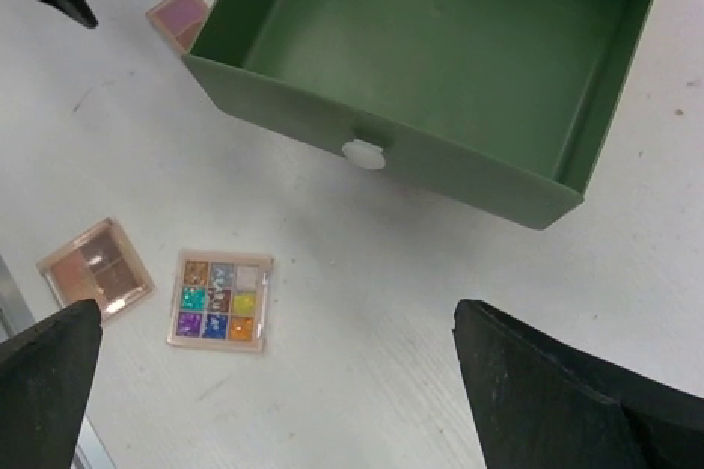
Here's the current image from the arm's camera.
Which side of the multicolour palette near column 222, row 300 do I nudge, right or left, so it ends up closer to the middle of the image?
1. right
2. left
2
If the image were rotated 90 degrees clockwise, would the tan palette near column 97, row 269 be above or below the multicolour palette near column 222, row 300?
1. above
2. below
1
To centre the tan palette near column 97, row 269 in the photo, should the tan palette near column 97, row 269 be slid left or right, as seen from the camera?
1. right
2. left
1
